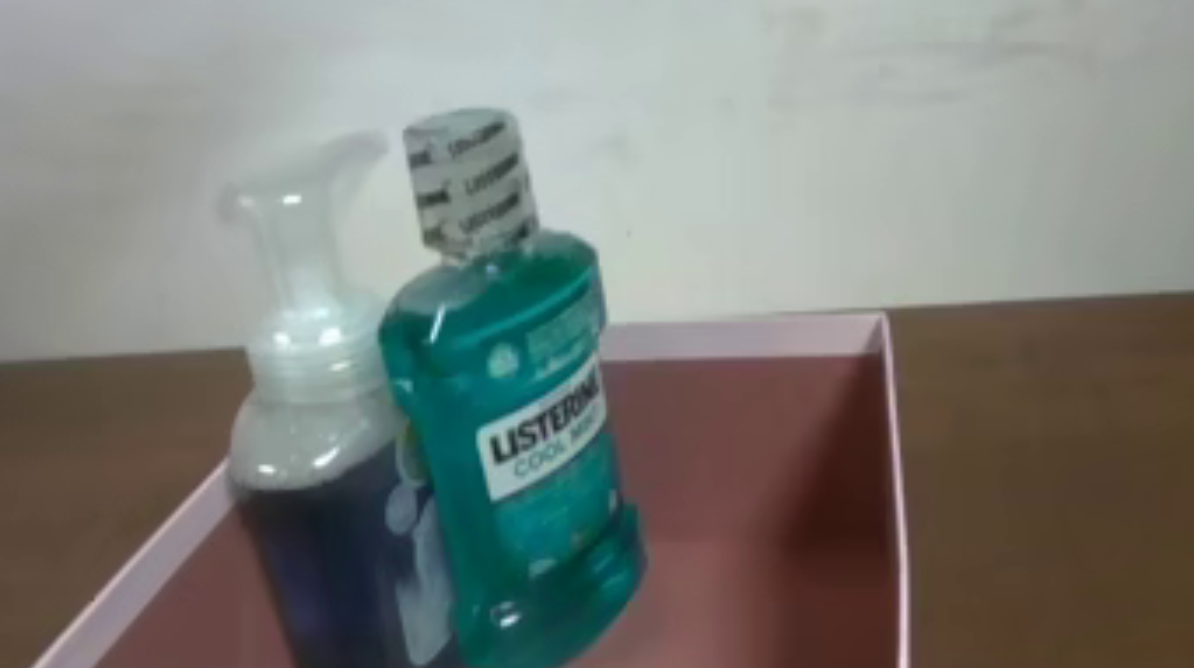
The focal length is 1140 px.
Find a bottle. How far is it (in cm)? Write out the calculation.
Position in the image: (491, 327)
Edges: (409, 411), (599, 380)
Size in the image = √((599 - 409)² + (411 - 380)²) = 193 px
True size ≈ 5.8 cm
Depth = focal length × true size / size in the image = 1140 × 5.8 / 193 = 34.3 cm
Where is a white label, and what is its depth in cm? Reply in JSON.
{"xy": [530, 442], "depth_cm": 33.4}
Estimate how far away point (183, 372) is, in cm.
61.7
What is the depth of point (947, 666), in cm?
36.6
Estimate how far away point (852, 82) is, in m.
0.566
